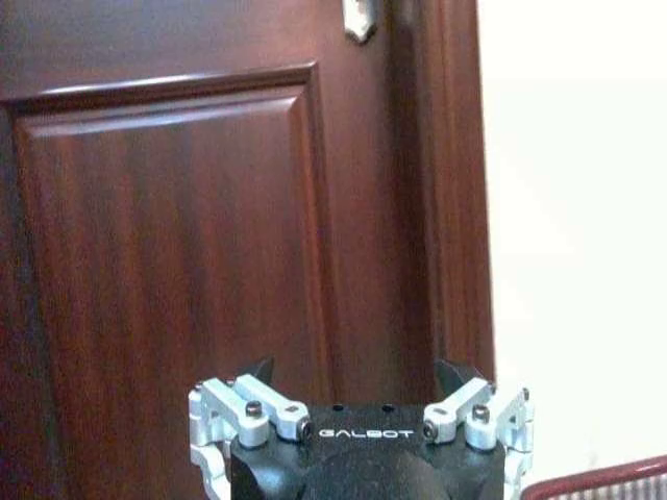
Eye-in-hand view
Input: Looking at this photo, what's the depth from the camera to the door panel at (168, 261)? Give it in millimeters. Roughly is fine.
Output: 522
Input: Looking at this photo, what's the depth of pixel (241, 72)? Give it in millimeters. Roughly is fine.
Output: 508
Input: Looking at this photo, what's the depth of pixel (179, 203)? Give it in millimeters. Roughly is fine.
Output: 516
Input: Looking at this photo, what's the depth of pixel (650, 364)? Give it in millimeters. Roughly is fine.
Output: 490
